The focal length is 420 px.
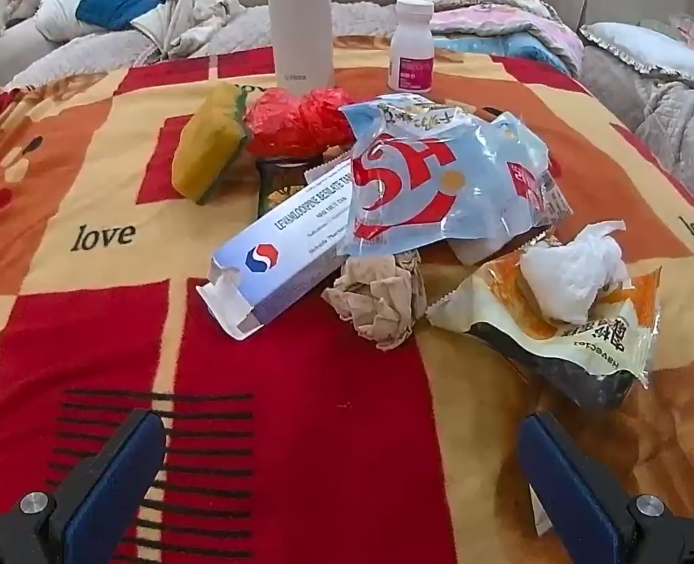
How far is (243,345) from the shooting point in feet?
0.689

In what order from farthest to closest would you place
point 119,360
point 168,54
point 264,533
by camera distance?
point 168,54, point 119,360, point 264,533

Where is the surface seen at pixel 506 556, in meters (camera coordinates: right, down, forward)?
(0.067, 0.112, 0.138)

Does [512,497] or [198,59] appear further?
[198,59]

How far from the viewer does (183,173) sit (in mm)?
274

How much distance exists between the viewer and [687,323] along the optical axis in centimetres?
21.2

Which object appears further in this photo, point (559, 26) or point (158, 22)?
point (158, 22)

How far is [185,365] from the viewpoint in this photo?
0.201m

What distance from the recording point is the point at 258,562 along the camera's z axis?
0.137 meters

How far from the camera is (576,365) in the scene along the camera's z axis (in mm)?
157

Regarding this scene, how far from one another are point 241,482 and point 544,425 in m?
0.126

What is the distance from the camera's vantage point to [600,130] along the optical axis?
1.317 feet

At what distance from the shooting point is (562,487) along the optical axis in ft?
0.265

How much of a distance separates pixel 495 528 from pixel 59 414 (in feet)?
0.727

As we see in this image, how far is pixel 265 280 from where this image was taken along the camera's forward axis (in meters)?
0.213

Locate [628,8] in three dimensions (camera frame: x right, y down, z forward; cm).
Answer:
(123.7, -121.8, 124.0)

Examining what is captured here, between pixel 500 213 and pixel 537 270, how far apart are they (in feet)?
0.124

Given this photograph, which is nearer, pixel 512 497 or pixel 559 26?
pixel 512 497

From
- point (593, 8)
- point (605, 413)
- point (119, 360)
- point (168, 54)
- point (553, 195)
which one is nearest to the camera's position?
point (605, 413)

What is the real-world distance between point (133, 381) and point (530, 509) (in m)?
0.202

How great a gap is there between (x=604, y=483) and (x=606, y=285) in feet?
0.475

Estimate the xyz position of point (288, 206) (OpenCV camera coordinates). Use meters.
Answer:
(-0.033, -0.043, 0.235)

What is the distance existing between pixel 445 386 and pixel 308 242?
0.102m
